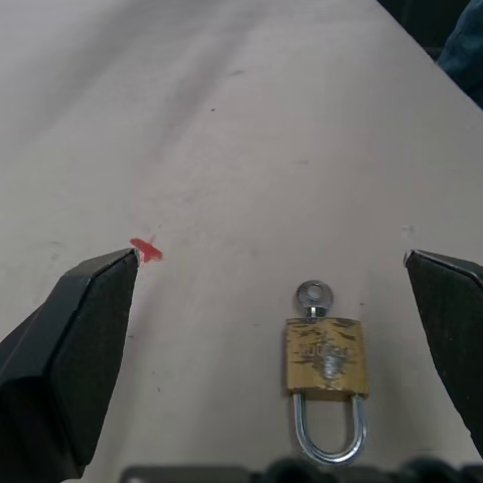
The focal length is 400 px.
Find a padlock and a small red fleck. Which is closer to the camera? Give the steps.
Padlock: at (324, 346), depth ≈ 11.0 cm
Small red fleck: at (150, 252), depth ≈ 14.2 cm
Comparison: 11.0 < 14.2
Closer to the camera: padlock
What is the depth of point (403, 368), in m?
0.11
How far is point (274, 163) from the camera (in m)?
0.17
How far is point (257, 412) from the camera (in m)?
0.11
